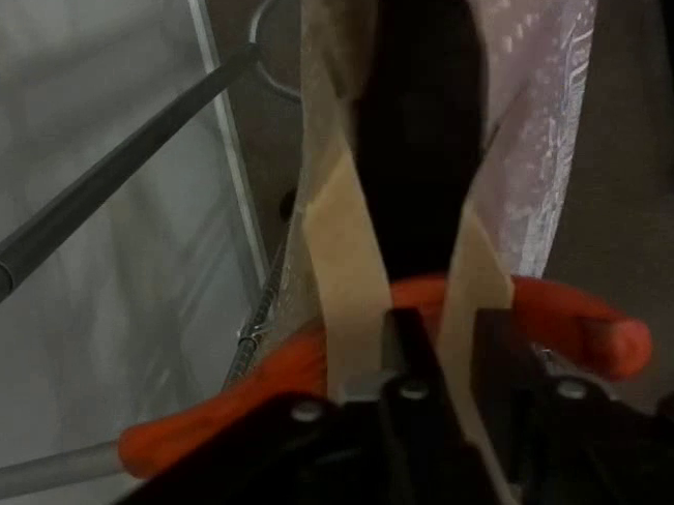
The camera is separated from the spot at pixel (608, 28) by 1.52 metres.
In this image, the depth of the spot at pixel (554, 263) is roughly 1.73 metres.
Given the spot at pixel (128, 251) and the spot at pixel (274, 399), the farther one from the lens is the spot at pixel (128, 251).
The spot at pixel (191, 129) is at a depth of 1.39 metres.
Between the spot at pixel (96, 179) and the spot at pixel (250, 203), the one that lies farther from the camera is the spot at pixel (250, 203).
